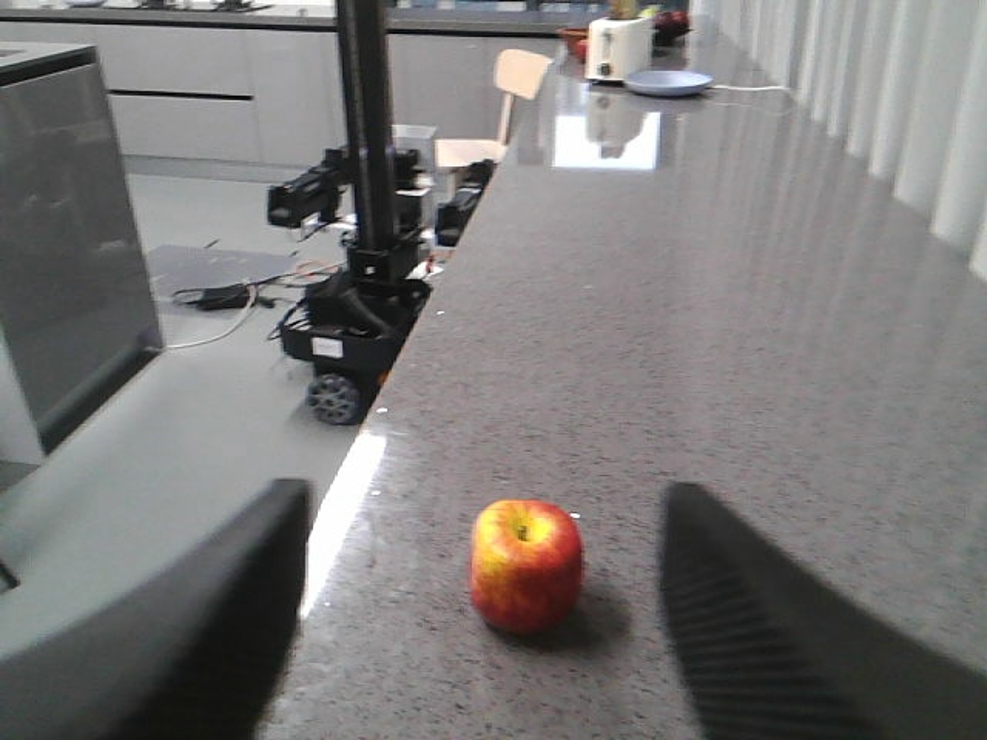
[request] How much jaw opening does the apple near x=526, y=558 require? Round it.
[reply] Approximately 7 cm.
